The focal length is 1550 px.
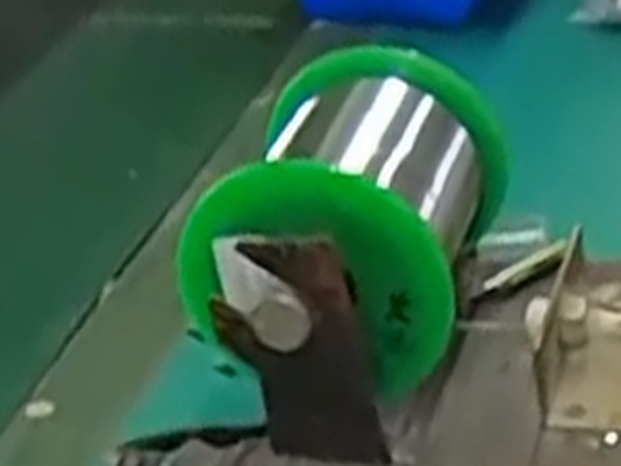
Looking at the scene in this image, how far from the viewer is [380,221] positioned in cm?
36.6

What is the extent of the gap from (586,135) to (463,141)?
430 mm

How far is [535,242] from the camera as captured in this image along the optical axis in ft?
1.489

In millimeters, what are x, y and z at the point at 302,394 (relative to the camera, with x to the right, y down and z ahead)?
(-2, 39, 377)

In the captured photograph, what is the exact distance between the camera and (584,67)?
79.7 centimetres

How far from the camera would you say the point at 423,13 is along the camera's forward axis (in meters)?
0.826

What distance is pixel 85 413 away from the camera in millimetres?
544

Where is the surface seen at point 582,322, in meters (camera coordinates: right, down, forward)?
(0.070, 0.023, 0.396)

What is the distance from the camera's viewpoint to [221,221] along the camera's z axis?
0.383m

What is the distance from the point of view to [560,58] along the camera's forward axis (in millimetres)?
803

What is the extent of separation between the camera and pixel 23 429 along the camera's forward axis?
21.19 inches

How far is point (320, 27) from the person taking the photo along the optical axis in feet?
2.821

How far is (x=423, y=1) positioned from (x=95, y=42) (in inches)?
7.70

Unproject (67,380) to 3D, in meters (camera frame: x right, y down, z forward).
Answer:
(-0.087, 0.052, 0.562)
